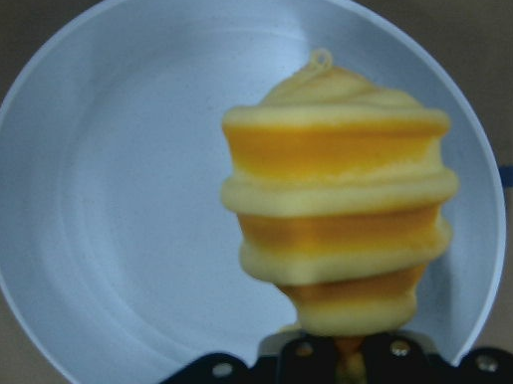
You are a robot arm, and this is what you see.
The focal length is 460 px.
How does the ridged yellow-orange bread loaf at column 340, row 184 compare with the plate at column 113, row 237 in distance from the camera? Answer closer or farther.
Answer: closer
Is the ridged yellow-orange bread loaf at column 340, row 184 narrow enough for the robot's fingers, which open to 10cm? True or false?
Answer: true
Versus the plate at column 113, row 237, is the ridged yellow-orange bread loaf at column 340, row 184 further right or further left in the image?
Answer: right
